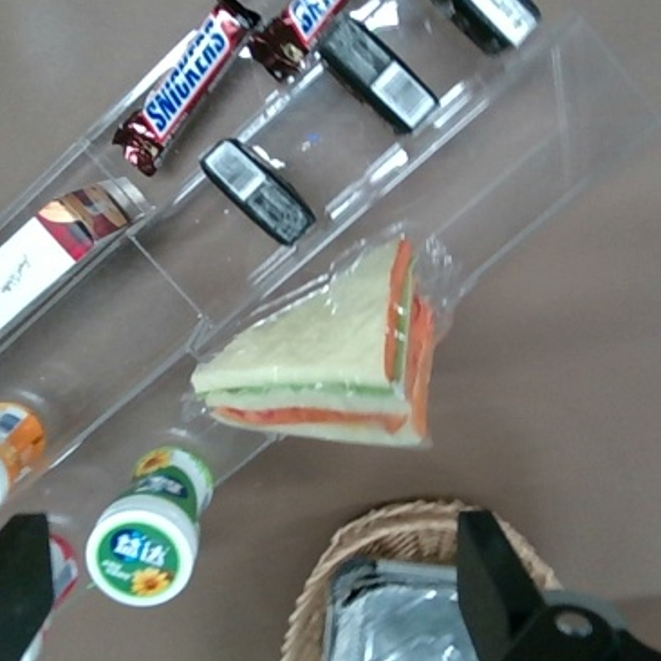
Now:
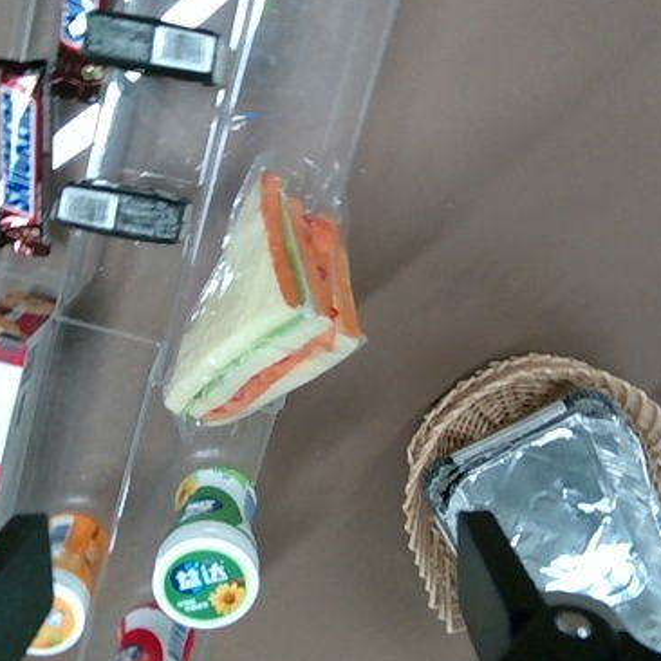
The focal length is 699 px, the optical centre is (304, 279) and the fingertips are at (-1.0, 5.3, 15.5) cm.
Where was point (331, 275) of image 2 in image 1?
[418, 365]
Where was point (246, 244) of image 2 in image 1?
[362, 293]
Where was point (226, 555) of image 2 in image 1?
[175, 545]
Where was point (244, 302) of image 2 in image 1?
[340, 345]
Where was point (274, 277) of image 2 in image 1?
[383, 343]
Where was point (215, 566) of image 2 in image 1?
[159, 549]
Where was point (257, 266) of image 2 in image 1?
[368, 321]
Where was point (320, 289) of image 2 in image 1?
[410, 375]
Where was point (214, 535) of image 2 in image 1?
[174, 521]
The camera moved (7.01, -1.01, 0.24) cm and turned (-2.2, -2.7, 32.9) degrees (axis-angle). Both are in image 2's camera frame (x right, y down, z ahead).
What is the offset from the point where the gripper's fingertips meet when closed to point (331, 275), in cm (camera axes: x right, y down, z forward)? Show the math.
Same point in image 1: (418, 365)
Lens distortion: small
With the camera's turn undone = (418, 365) rotated by (2.2, 2.7, -32.9) degrees = (471, 255)
Parallax in x = 471 − 331 = 140 px
Pixels from centre = 471 − 304 = 167 px
Depth = (focal length × move right − pixels from centre × move ahead) ÷ parallax = (699 × 7.01 − 167 × 0.24) ÷ 140 = (4899.99 − 40.08) ÷ 140 = 4859.91 ÷ 140 = 34.7 cm
Right of the camera = (x − centre x) × depth ÷ focal length = (331 − 304) × 34.7 ÷ 699 = 1.3 cm
Down from the camera = (y − centre y) × depth ÷ focal length = (275 − 279) × 34.7 ÷ 699 = -0.2 cm
From the fingertips = (right, down, depth) − fingertips = (1.3, -0.2, 34.7) − (-1.0, 5.3, 15.5) = (2.3, -5.5, 19.2) cm
Is that point where the fingertips would close? no
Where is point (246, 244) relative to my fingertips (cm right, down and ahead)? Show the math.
Same point in image 1: (362, 293)
Lens distortion: small
With the camera's turn undone = (362, 293) rotated by (2.2, 2.7, -32.9) degrees = (384, 224)
Parallax in x = 384 − 246 = 138 px
Pixels from centre = 384 − 304 = 80 px
Depth = (focal length × move right − pixels from centre × move ahead) ÷ parallax = (699 × 7.01 − 80 × 0.24) ÷ 138 = (4899.99 − 19.2) ÷ 138 = 4880.79 ÷ 138 = 35.4 cm
Right of the camera = (x − centre x) × depth ÷ focal length = (246 − 304) × 35.4 ÷ 699 = -2.9 cm
Down from the camera = (y − centre y) × depth ÷ focal length = (244 − 279) × 35.4 ÷ 699 = -1.8 cm
From the fingertips = (right, down, depth) − fingertips = (-2.9, -1.8, 35.4) − (-1.0, 5.3, 15.5) = (-1.9, -7.1, 19.9) cm
Is that point where the fingertips would close? no
